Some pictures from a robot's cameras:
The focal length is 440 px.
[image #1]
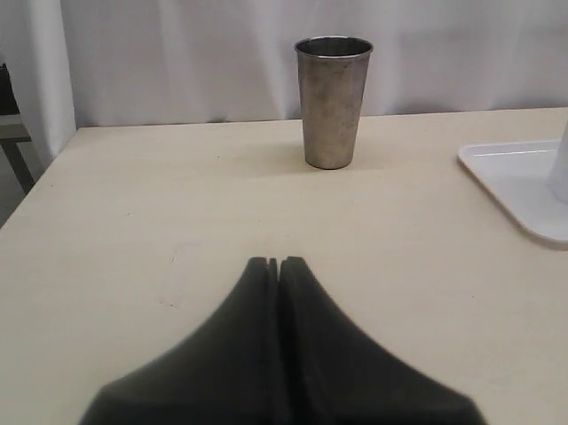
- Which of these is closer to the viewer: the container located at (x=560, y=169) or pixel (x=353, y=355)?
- Pixel (x=353, y=355) is closest.
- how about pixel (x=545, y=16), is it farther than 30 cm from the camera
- yep
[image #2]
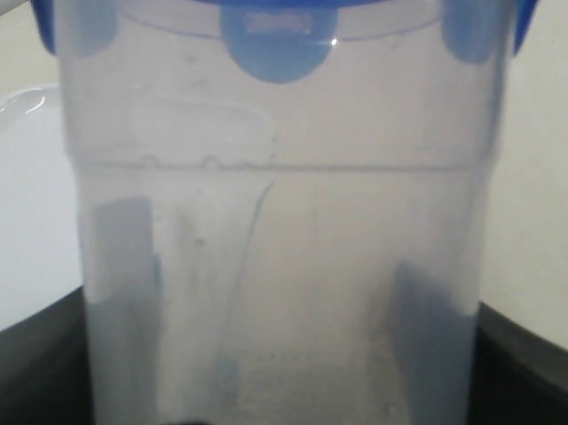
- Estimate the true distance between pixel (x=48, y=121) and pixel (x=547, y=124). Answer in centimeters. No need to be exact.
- About 34 cm, straight-line.
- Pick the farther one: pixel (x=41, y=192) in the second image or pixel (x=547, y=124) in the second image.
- Pixel (x=547, y=124) in the second image, I'd say.
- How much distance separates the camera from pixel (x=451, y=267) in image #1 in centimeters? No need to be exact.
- Approximately 39 cm.
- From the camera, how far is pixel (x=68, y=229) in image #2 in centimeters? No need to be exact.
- Its depth is about 22 cm.
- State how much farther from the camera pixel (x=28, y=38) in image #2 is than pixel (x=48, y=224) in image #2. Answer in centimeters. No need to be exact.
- My estimate is 17 cm.
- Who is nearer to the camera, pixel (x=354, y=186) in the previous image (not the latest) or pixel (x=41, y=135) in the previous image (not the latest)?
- Pixel (x=354, y=186) in the previous image (not the latest) is closer to the camera.
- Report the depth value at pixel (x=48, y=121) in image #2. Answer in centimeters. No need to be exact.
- Roughly 29 cm.
